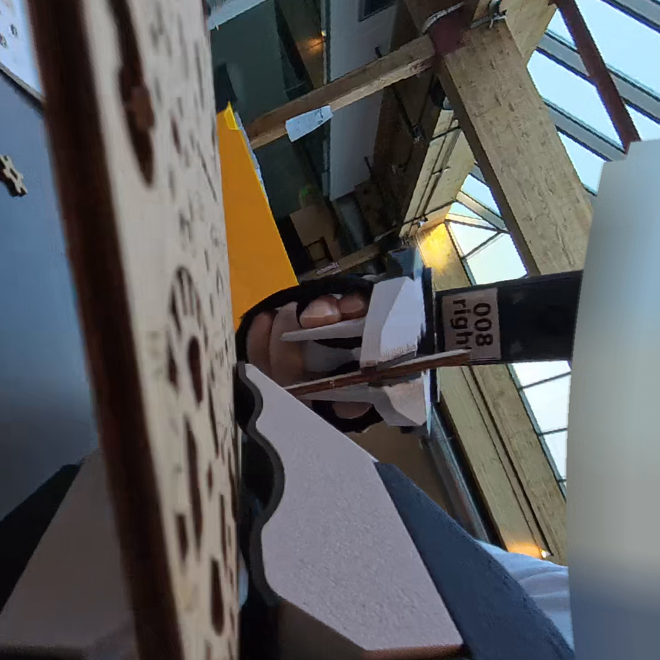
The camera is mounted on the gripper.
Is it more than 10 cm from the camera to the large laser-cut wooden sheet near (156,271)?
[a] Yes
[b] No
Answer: b
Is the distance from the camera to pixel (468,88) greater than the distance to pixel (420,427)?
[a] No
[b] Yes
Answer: b
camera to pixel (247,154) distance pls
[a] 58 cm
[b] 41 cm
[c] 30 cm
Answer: a
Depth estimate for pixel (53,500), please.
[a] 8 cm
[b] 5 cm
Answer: a
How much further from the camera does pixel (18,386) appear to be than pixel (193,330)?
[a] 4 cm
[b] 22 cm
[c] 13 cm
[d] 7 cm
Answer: d
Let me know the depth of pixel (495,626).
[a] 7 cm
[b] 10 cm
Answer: a
